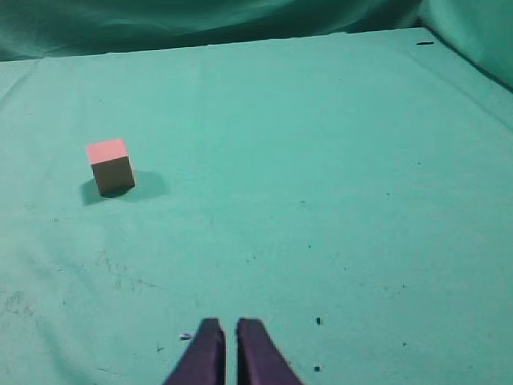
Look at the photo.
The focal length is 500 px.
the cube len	43 mm.
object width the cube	30 mm.
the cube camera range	410 mm.
